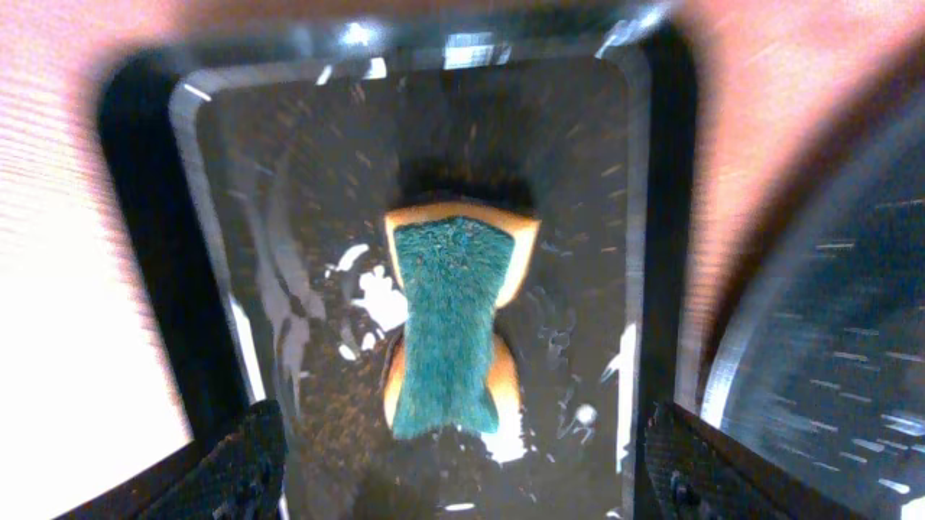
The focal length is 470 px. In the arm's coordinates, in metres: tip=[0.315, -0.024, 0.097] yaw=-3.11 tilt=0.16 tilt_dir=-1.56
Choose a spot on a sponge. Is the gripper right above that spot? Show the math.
Sponge: pixel (460, 244)
Where the gripper would land: (462, 293)
Offset right in the image ≈ -0.001 m
Offset up in the image ≈ 0.017 m
Image right, in the arm's axes = (cos(yaw), sin(yaw)) = (cos(-3.11), sin(-3.11)) = (-1.000, -0.032)
Image up, in the arm's axes = (-sin(yaw), cos(yaw)) = (0.032, -1.000)
Move = offset right · image right + offset up · image up = -0.001 · (-1.000, -0.032) + 0.017 · (0.032, -1.000) = (0.002, -0.017) m
New position = tip + move = (0.315, -0.024) + (0.002, -0.017) = (0.317, -0.041) m
Distance to move = √(0.002² + (-0.017)²) = 0.017 m
Lined up (within 0.02 m)? 0.017 < 0.02, so yes
